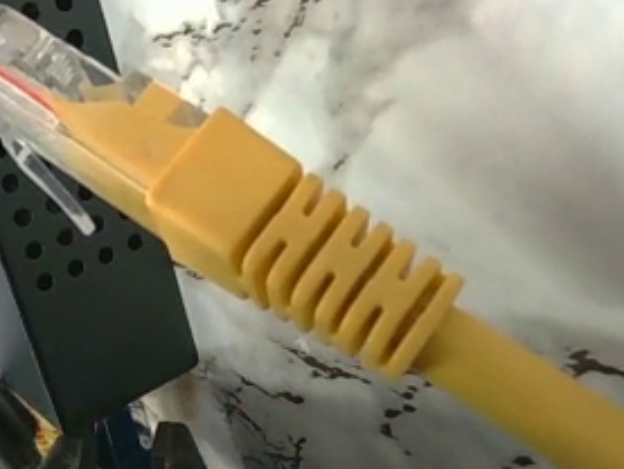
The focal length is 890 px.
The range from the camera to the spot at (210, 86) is 11 cm.
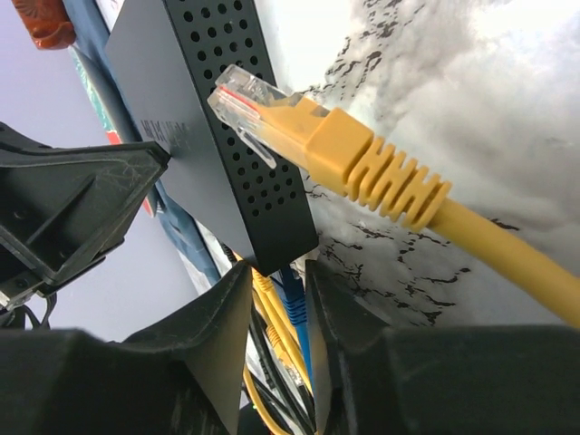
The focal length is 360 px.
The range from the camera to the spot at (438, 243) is 8 cm.
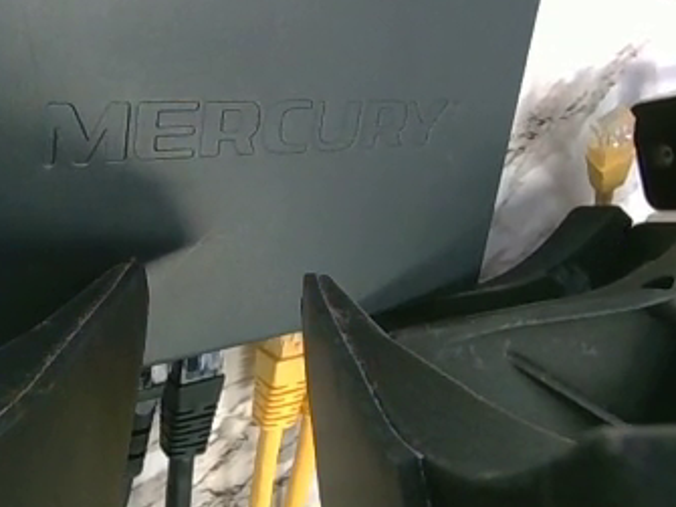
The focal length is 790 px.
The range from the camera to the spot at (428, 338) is 20 cm.
